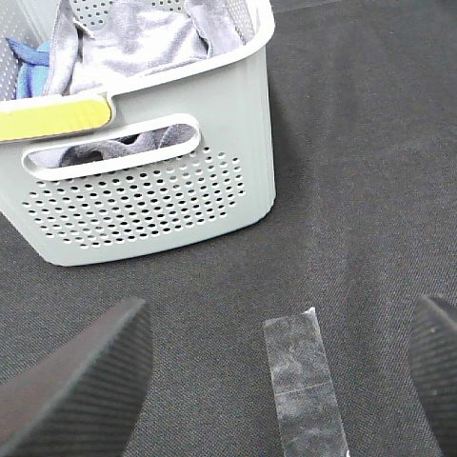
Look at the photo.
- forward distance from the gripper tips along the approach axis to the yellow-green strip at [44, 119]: 0.193 m
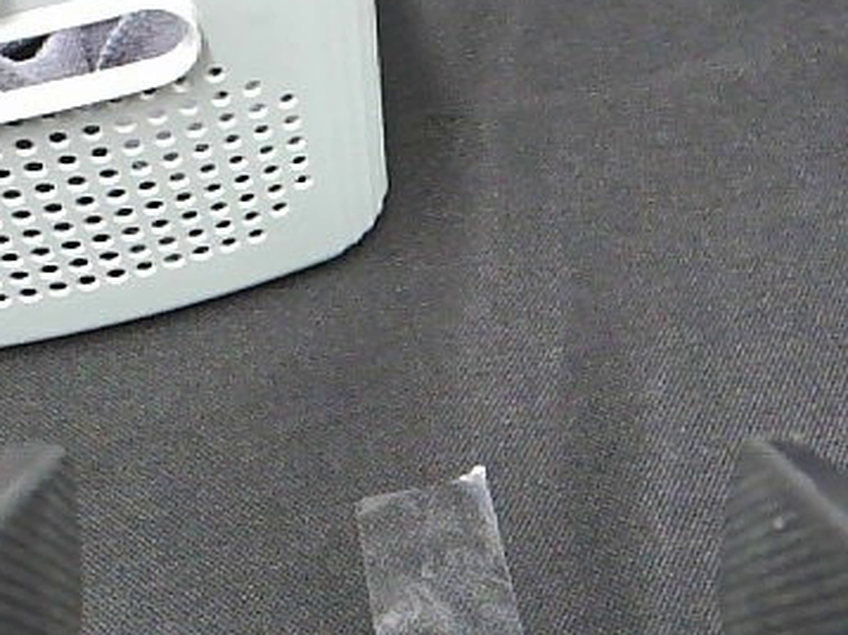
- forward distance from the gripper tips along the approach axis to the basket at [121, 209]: 0.266 m
